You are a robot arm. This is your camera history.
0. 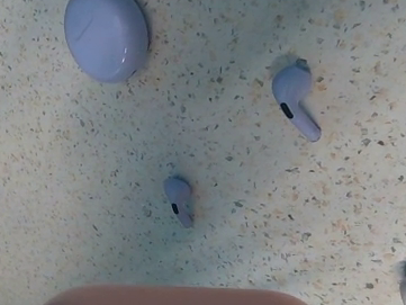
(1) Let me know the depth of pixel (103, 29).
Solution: 0.215 m
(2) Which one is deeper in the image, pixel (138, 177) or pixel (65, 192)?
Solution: Pixel (65, 192)
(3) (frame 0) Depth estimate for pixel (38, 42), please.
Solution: 0.276 m
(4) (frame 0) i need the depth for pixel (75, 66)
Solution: 0.266 m
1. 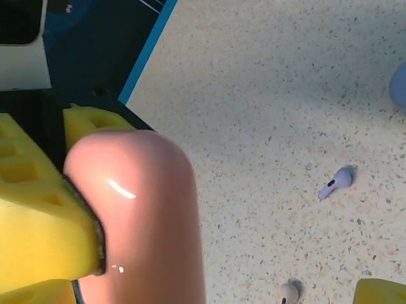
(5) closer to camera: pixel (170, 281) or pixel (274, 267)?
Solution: Pixel (170, 281)
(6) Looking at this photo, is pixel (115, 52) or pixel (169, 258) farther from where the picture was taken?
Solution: Pixel (115, 52)
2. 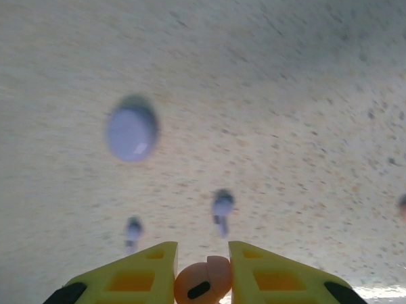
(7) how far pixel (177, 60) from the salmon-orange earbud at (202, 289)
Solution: 0.186 m
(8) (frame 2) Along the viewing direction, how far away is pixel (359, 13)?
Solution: 0.168 m
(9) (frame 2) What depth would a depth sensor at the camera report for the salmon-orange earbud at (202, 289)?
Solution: 0.081 m
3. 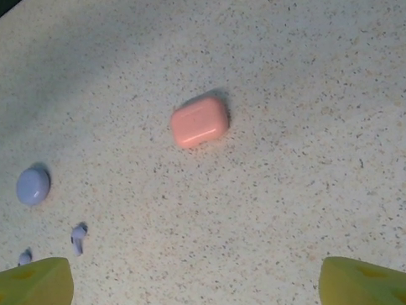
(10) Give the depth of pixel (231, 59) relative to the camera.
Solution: 0.350 m
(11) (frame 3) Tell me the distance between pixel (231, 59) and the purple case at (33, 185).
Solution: 0.288 m
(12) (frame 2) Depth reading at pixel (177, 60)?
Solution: 0.221 m
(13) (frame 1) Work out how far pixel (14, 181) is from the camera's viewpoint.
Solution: 0.106 m
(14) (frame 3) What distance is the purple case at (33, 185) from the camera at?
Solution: 0.407 m
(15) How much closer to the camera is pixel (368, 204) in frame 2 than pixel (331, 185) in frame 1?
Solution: 0.137 m
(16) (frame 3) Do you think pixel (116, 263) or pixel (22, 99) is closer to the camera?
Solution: Pixel (116, 263)
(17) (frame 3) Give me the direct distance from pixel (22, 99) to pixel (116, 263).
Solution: 0.296 m
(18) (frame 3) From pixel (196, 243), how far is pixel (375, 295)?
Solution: 0.265 m
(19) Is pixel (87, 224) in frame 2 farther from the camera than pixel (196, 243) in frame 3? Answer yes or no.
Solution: No
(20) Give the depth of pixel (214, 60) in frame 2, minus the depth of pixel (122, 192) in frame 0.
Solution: -0.080 m
